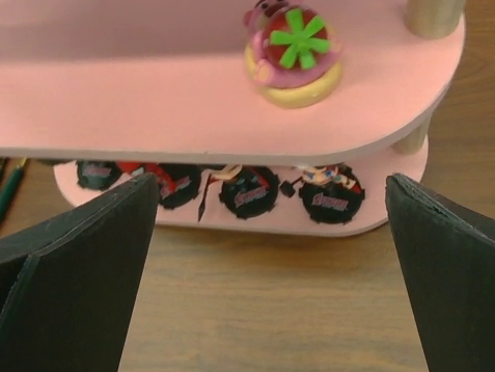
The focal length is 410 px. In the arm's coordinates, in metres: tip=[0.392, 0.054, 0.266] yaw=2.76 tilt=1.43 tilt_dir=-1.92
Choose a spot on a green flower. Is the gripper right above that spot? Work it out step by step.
Green flower: at (300, 42)
Where the gripper would land: (328, 297)
Gap right in the image ~ 0.013 m, ignoring height (the point only appears left of the landing spot because of the viewpoint)
Gap up in the image ~ 0.069 m
Image right, in the arm's axes = (cos(yaw), sin(yaw)) = (cos(2.76), sin(2.76)) = (-0.928, 0.372)
Image up, in the arm's axes = (-sin(yaw), cos(yaw)) = (-0.372, -0.928)
Move = gap right * image right + gap up * image up = 0.013 * (-0.928, 0.372) + 0.069 * (-0.372, -0.928) = (-0.038, -0.059) m
Target = tip + move = (0.392, 0.054) + (-0.038, -0.059) = (0.354, -0.005) m
Length of the move = sqrt((-0.038)**2 + (-0.059)**2) = 0.070 m
Lined up (within 0.02 m)? 0.070 >= 0.02, so no
